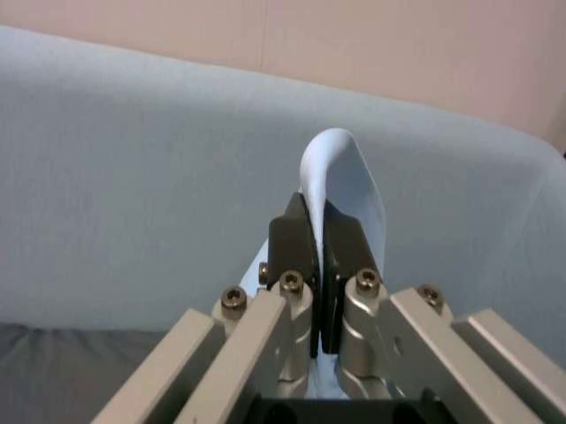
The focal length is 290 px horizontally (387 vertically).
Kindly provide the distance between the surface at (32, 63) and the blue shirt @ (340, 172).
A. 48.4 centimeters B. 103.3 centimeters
A. 48.4 centimeters
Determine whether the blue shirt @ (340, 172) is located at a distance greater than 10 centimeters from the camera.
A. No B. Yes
B. Yes
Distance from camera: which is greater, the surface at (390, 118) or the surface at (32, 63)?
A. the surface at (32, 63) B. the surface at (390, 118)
B. the surface at (390, 118)
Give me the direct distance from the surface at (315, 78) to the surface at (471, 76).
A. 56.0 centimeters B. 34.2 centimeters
B. 34.2 centimeters
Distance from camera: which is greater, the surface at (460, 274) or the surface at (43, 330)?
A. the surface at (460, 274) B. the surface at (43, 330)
A. the surface at (460, 274)
